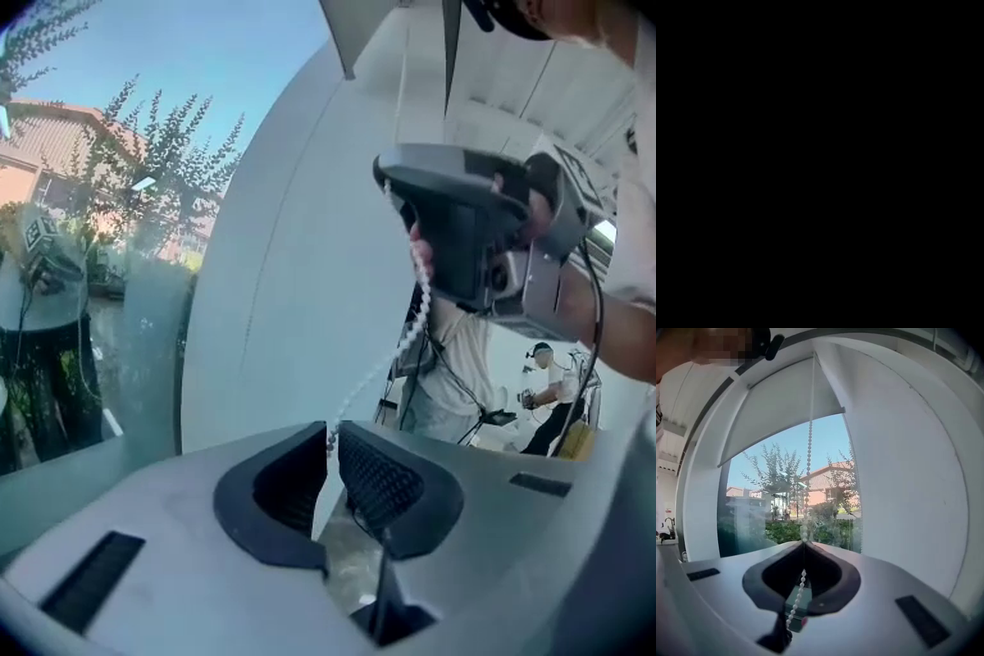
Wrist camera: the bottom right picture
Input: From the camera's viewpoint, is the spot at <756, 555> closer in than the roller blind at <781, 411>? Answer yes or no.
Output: Yes
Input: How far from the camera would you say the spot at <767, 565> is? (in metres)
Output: 0.054 m
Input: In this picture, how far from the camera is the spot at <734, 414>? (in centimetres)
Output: 48.2 cm
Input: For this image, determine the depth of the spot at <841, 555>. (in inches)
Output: 3.1 in
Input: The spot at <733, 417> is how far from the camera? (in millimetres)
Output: 475 mm
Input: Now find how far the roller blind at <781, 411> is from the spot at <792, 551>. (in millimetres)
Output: 522 mm
